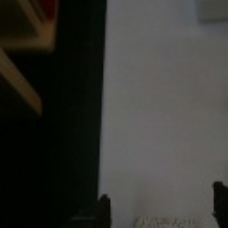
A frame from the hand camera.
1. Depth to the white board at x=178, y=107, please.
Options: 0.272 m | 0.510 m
0.272 m
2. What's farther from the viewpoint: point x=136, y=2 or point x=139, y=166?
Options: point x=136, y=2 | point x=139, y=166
point x=136, y=2
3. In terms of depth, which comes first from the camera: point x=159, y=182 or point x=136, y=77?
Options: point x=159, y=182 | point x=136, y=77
point x=159, y=182
